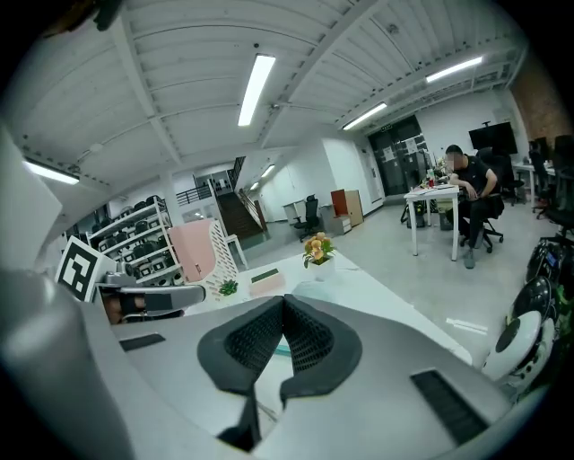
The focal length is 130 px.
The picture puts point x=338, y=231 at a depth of 10ft.
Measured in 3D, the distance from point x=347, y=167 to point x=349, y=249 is 8ft.
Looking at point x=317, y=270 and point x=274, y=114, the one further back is point x=274, y=114.
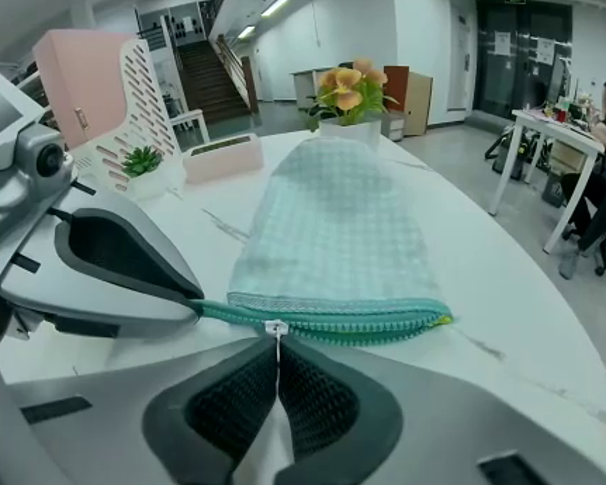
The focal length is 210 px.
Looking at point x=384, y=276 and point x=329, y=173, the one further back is point x=329, y=173.
